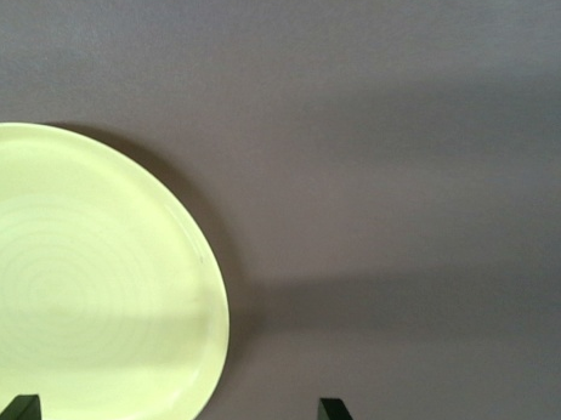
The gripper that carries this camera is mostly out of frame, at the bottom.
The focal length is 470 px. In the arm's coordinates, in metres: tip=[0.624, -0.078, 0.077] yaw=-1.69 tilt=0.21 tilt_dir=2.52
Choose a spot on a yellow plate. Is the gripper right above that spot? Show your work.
Yellow plate: at (30, 264)
Where the gripper would land: (206, 318)
Offset right in the picture ≈ -0.089 m
Offset up in the picture ≈ 0.024 m
Picture right, in the arm's axes = (cos(yaw), sin(yaw)) = (cos(-1.69), sin(-1.69)) = (-0.119, -0.993)
Picture up, in the arm's axes = (-sin(yaw), cos(yaw)) = (0.993, -0.119)
Move = offset right * picture right + offset up * picture up = -0.089 * (-0.119, -0.993) + 0.024 * (0.993, -0.119) = (0.034, 0.086) m
Target = tip + move = (0.624, -0.078) + (0.034, 0.086) = (0.658, 0.008) m
Distance to move = sqrt(0.034^2 + 0.086^2) = 0.092 m
Lined up (within 0.02 m)? 0.092 >= 0.02, so no
